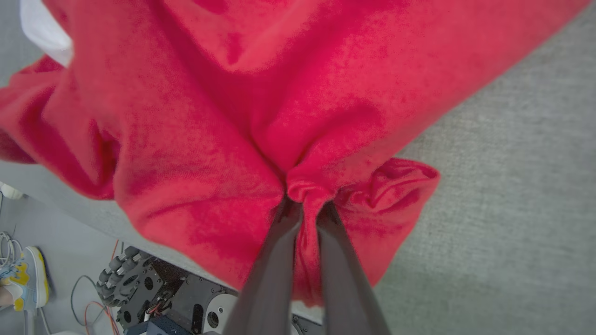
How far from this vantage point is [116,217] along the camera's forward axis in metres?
0.172

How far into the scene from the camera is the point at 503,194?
0.083m

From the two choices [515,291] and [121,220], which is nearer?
[515,291]

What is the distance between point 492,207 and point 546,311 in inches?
1.84

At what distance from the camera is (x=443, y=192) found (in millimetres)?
89

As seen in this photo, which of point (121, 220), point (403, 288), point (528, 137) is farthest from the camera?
point (121, 220)

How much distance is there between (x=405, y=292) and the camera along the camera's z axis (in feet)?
0.329

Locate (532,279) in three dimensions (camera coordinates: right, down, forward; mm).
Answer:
(90, 44, 83)

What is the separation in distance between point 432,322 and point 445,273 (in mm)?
25

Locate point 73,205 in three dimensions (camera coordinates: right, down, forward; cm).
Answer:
(-19.8, 3.5, 19.4)

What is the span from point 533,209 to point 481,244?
0.073 feet

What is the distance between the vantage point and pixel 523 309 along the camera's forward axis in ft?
0.279

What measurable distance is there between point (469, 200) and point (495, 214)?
0.010 metres

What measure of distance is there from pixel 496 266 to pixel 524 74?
73 mm

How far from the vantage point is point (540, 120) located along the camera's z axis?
7.7 centimetres

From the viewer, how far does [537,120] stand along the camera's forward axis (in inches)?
3.04

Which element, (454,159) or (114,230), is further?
(114,230)

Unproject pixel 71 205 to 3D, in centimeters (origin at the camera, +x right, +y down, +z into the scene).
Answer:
(-20.3, 3.6, 19.7)

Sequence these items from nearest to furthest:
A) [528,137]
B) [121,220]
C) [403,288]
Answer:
[528,137], [403,288], [121,220]

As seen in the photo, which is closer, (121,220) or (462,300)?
(462,300)

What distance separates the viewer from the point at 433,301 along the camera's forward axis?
97mm

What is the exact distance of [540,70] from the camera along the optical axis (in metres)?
0.075
